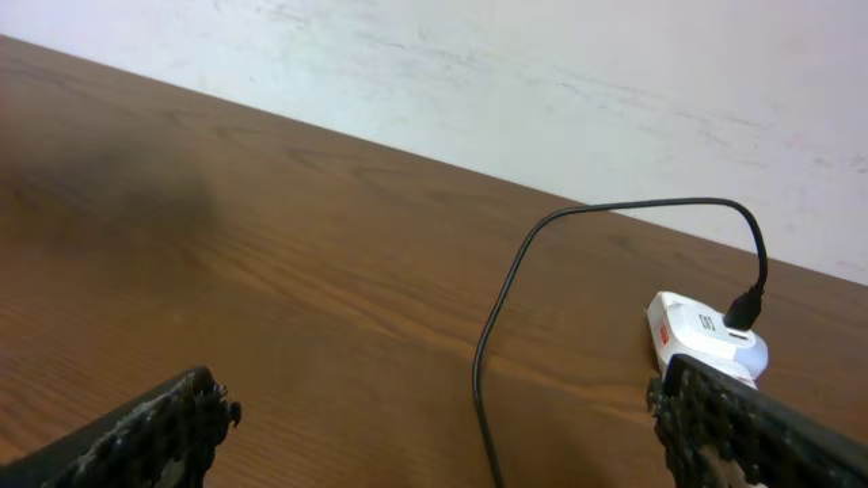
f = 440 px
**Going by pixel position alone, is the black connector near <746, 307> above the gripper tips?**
yes

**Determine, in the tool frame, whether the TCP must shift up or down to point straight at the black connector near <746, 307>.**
down

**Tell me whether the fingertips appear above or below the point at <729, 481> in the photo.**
above

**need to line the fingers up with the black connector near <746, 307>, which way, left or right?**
right

